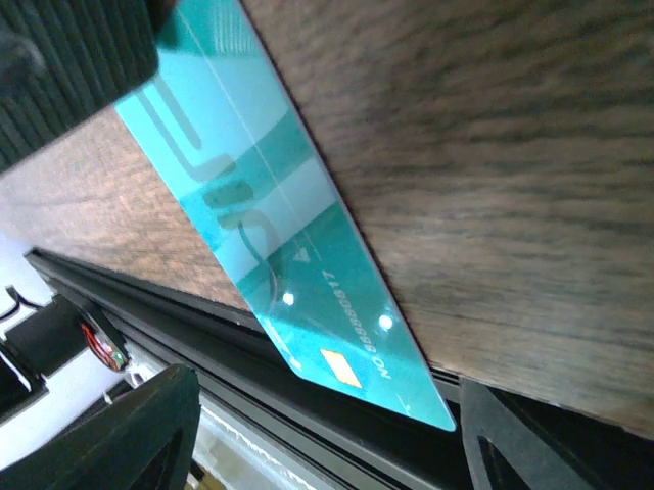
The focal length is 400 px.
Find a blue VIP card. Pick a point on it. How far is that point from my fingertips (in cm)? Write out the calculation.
Where the fingertips would meet: at (331, 388), depth ≈ 9.5 cm
Blue VIP card: at (215, 121), depth ≈ 6.7 cm
Forward = object depth - fingertip depth = 6.7 - 9.5 = -2.8 cm
Right of the fingertips ≈ -2.0 cm
Down from the fingertips ≈ -5.5 cm
Total distance = sqrt(forward^2 + right^2 + down^2) = sqrt((-2.8)^2 + (-2.0)^2 + (-5.5)^2) = 6.5 cm
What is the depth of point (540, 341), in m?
0.051
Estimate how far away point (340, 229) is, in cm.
6.3
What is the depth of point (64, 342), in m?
0.392
